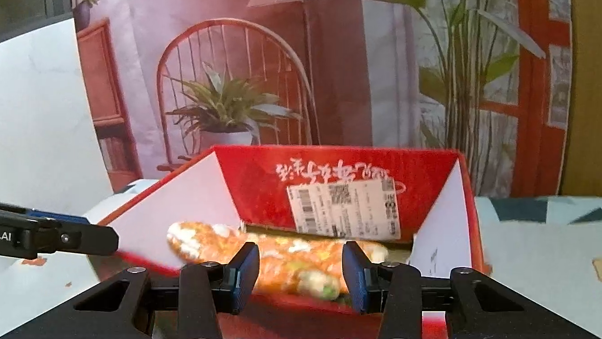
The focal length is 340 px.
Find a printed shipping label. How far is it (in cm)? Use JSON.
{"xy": [357, 207], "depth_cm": 38.5}
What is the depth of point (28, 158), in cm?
94.1
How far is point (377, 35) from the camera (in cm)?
55.9
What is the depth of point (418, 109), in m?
0.59
